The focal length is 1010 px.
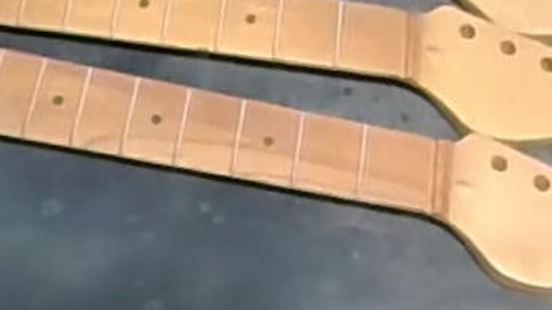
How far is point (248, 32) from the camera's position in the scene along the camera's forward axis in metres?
0.569

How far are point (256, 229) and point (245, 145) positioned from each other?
4.6 cm

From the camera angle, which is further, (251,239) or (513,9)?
(513,9)

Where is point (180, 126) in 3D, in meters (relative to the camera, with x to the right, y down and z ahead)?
(-0.051, -0.015, 0.542)

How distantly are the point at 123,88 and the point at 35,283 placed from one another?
11.4 cm

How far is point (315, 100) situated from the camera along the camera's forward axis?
0.587 metres

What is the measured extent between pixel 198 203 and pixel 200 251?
27 mm

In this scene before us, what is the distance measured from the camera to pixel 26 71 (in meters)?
0.542

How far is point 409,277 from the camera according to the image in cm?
55.5

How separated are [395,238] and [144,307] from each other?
5.55 inches

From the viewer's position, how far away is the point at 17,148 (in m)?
0.546

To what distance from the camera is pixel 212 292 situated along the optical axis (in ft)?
1.760

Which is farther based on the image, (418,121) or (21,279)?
(418,121)

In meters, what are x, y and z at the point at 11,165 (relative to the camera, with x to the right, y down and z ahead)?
(-0.145, 0.006, 0.544)

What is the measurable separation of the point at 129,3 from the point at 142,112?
0.068m

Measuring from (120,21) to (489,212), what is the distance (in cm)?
22.5

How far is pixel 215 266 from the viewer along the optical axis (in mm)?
542

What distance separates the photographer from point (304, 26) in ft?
1.878

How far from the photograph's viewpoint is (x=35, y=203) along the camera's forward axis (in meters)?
0.539

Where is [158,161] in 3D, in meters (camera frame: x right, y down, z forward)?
(-0.063, 0.003, 0.536)
